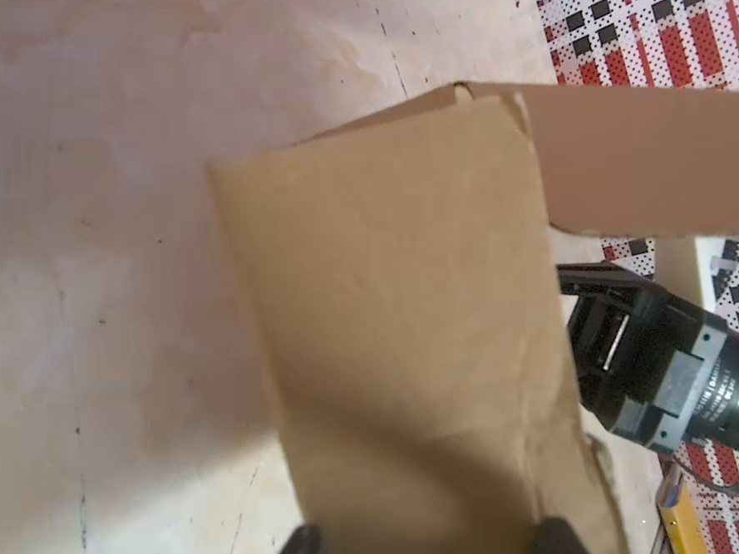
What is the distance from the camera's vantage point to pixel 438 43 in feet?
1.45

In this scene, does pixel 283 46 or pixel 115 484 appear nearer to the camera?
pixel 115 484

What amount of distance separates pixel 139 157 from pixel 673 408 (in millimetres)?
252

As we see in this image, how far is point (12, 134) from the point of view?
0.20 m

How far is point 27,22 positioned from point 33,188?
58 millimetres

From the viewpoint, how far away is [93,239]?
0.22 meters

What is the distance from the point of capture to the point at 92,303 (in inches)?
8.40

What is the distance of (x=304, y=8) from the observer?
0.33 meters

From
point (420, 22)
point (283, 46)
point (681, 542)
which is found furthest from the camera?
point (681, 542)

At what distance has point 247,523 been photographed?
0.24 m

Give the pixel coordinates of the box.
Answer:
(400, 304)

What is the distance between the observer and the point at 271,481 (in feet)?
0.84

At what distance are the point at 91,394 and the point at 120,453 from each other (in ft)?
0.07

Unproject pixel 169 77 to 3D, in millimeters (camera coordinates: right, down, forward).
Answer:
(-86, -82, 251)

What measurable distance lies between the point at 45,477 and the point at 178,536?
5.2 centimetres

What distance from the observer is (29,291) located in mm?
199

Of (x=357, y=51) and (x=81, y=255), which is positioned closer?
(x=81, y=255)

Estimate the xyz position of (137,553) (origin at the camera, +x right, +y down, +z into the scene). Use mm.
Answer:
(-78, 88, 211)
